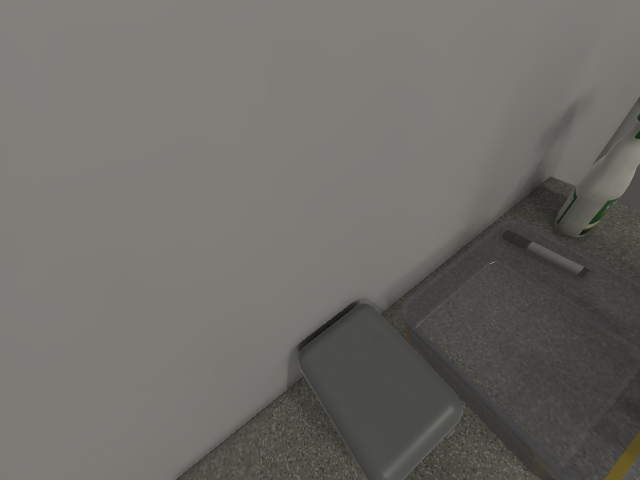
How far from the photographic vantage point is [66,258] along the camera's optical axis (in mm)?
146

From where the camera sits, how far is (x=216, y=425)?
1.221 ft

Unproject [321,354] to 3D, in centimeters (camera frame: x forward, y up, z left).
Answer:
(33.7, -14.3, -0.2)

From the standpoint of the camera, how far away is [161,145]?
141 millimetres

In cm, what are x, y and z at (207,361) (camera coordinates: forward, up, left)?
(27.4, -12.4, 11.5)

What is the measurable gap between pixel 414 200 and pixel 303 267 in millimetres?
161

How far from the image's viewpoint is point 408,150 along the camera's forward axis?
264 mm

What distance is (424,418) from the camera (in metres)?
0.277

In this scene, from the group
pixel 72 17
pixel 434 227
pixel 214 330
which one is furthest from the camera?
pixel 434 227

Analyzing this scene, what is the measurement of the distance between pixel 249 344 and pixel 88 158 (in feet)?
0.773

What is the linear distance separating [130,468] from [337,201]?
0.383m

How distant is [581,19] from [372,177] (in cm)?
31.9

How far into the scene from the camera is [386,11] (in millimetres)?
169

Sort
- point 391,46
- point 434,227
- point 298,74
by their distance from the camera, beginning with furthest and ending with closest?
point 434,227 → point 391,46 → point 298,74

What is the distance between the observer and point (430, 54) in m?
0.210

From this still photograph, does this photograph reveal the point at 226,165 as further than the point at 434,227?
No

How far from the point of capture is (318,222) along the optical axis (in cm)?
24.9

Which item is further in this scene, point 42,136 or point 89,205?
point 89,205

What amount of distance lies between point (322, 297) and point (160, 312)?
181 millimetres

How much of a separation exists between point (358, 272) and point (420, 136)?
176mm

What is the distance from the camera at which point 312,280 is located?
30.0 centimetres

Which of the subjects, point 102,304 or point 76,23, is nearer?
point 76,23

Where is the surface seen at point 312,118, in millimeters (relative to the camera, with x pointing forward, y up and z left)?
(183, 83, 5)
